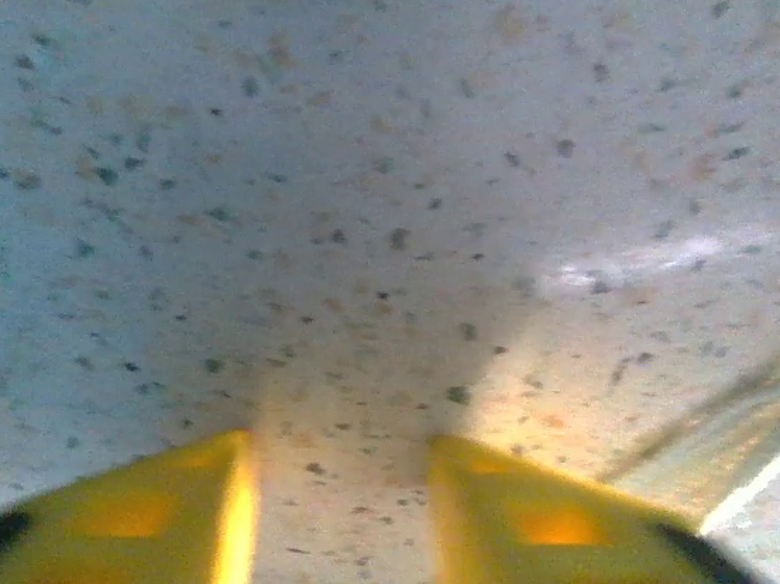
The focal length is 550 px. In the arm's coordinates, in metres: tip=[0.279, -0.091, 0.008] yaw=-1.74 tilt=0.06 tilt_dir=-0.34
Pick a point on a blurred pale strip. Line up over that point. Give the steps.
Blurred pale strip: pixel (715, 433)
Spot straight below the gripper: (341, 462)
Gap right in the picture ≈ 0.062 m
Gap up in the picture ≈ 0.006 m
Picture right, in the arm's axes = (cos(yaw), sin(yaw)) = (cos(-1.74), sin(-1.74)) = (-0.168, -0.986)
Picture up, in the arm's axes = (-sin(yaw), cos(yaw)) = (0.986, -0.168)
Move = gap right * picture right + gap up * picture up = 0.062 * (-0.168, -0.986) + 0.006 * (0.986, -0.168) = (-0.004, -0.062) m
New position = tip + move = (0.279, -0.091) + (-0.004, -0.062) = (0.275, -0.153) m
Distance to move = sqrt((-0.004)^2 + (-0.062)^2) = 0.062 m
Lined up already (within 0.02 m)? 0.062 >= 0.02, so no
